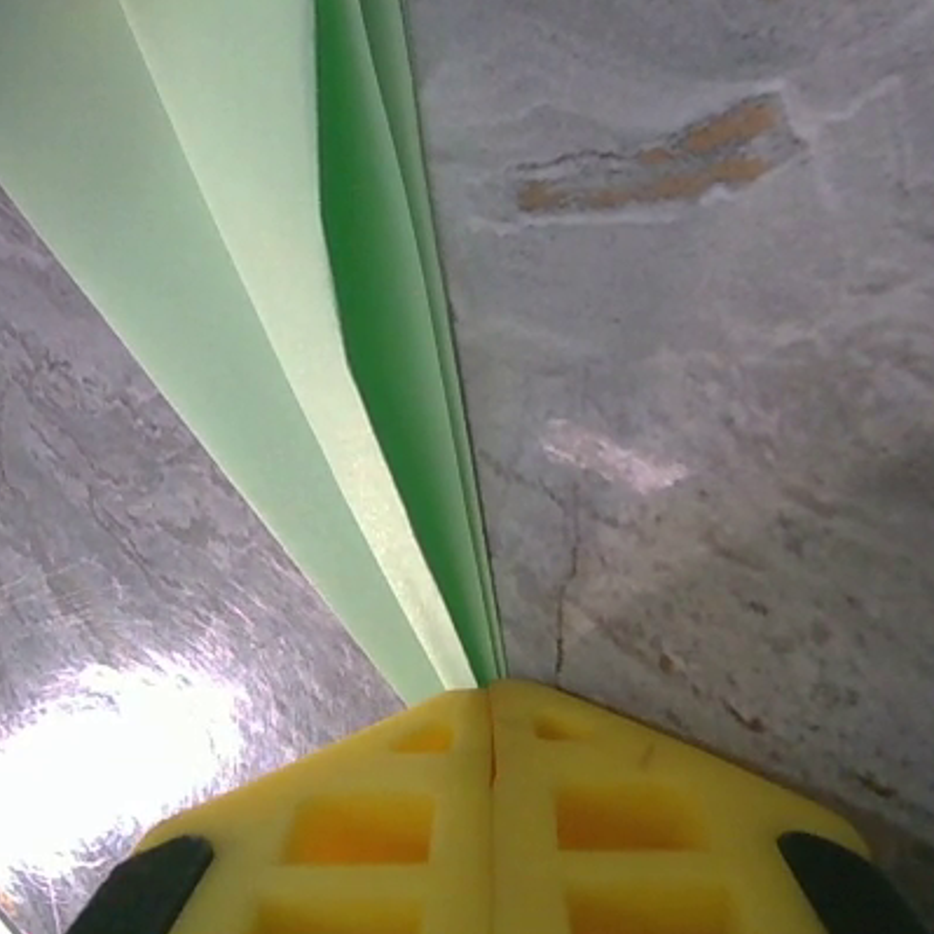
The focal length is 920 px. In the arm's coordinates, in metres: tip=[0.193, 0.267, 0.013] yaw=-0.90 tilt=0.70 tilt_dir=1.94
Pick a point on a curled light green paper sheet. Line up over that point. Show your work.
Curled light green paper sheet: pixel (115, 43)
Going straight down, the gripper lands at: (508, 725)
Gap right in the image ≈ -0.055 m
Gap up in the image ≈ 0.072 m
Image right, in the arm's axes = (cos(yaw), sin(yaw)) = (cos(-0.90), sin(-0.90)) = (0.622, -0.783)
Image up, in the arm's axes = (-sin(yaw), cos(yaw)) = (0.783, 0.622)
Move = gap right · image right + gap up · image up = -0.055 · (0.622, -0.783) + 0.072 · (0.783, 0.622) = (0.022, 0.088) m
New position = tip + move = (0.193, 0.267) + (0.022, 0.088) = (0.215, 0.355) m
Distance to move = √(0.022² + 0.088²) = 0.091 m
Lined up before the move (within 0.02 m)? 0.091 ≥ 0.02, so no
